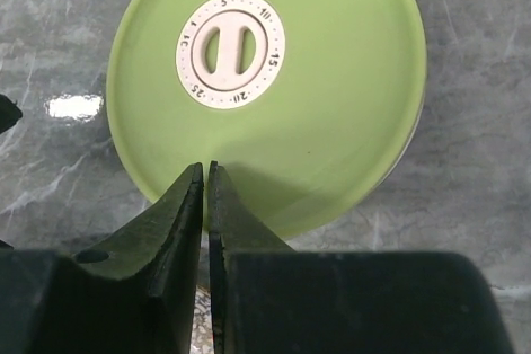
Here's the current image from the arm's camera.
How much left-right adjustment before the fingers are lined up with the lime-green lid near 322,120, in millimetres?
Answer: 39 millimetres right
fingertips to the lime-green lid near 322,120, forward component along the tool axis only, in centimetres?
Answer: 1.4 centimetres
